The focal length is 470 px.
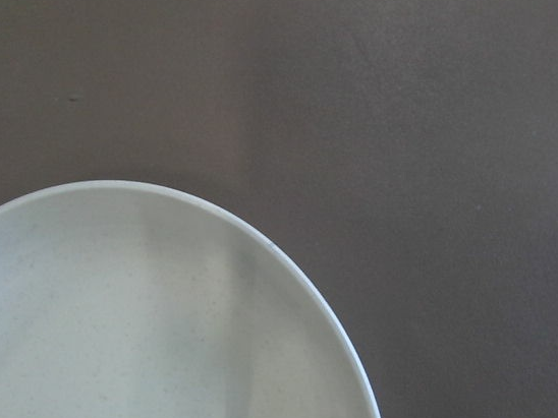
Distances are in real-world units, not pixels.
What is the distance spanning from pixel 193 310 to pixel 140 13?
0.135 metres

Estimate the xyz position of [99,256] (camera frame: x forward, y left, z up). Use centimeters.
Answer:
(18.6, 7.1, -1.9)

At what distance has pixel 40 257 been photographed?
18.6cm

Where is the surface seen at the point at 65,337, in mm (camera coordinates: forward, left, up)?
(188, 86, -52)

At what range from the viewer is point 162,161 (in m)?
0.198

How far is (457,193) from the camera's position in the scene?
17.6cm

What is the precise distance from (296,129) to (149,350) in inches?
4.14

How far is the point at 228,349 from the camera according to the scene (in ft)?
0.578

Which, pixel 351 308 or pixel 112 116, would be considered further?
pixel 112 116

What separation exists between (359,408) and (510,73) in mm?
135

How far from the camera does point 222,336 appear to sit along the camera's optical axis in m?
0.177

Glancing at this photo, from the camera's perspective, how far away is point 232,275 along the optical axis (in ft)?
0.577

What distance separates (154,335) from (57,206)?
0.200ft

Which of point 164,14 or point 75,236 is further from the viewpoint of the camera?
point 164,14

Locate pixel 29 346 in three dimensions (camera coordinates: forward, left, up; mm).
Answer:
(189, 102, -56)

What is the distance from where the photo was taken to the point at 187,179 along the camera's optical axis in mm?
195

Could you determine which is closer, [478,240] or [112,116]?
[478,240]

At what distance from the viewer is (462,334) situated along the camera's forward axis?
0.548 ft

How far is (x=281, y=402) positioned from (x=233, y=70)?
13.4 cm

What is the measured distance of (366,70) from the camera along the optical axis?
0.191m

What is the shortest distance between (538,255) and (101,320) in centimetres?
16.6
